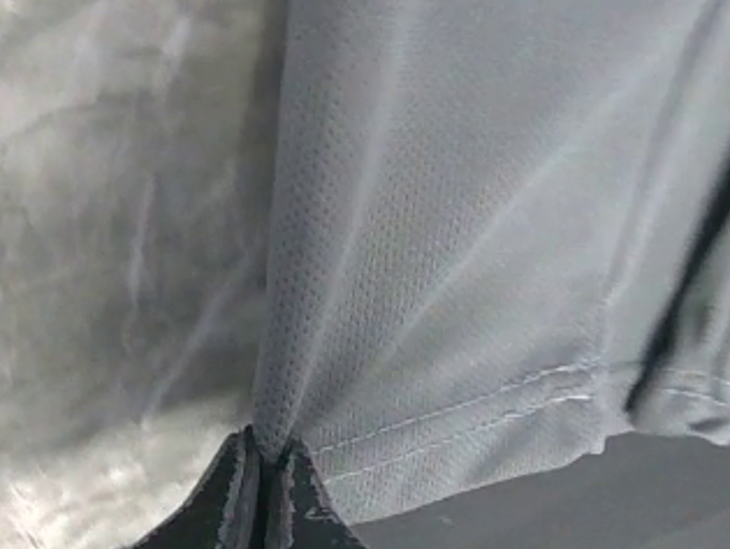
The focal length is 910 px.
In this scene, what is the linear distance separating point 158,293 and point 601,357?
111 mm

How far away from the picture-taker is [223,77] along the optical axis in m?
0.13

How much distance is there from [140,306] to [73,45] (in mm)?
44

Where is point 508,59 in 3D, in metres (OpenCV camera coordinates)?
(0.024, -0.036, 0.157)

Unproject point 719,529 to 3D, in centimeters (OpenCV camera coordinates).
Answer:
(12.1, 8.7, 30.9)

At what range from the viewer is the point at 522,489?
0.23 m

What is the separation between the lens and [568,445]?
8.68 inches

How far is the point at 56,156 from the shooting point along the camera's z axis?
12.6 cm

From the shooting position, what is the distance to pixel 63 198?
129 millimetres

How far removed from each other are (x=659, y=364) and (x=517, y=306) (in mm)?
58

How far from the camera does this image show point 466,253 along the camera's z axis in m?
0.17

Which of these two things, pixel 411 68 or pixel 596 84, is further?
pixel 596 84

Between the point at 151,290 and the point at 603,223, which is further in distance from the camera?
the point at 603,223

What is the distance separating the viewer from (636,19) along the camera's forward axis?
16.6 centimetres

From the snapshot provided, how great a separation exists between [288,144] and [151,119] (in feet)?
0.07

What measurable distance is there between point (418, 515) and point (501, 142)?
0.10 m

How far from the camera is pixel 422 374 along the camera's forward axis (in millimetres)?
180

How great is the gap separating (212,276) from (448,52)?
0.05 m

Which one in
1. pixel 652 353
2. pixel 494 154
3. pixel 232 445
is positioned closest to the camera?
pixel 232 445

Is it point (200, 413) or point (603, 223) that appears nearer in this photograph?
point (200, 413)

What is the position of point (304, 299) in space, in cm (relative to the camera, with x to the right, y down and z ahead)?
(-1.0, 0.4, 14.9)

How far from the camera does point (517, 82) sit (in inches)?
6.30

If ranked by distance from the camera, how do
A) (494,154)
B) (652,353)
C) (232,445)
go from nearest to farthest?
(232,445) → (494,154) → (652,353)
